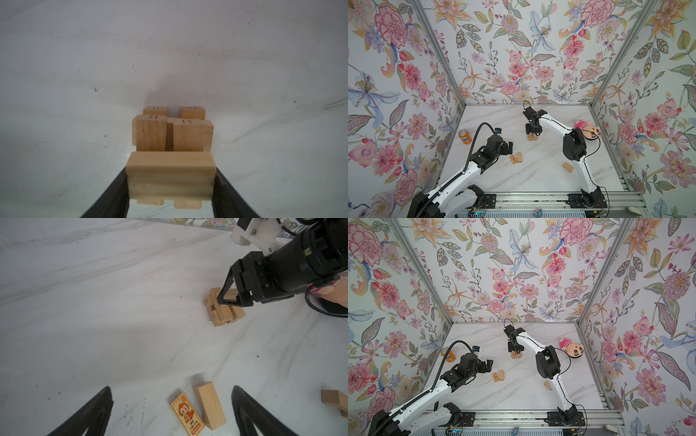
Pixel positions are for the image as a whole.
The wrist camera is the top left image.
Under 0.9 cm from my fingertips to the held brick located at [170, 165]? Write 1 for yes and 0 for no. 0
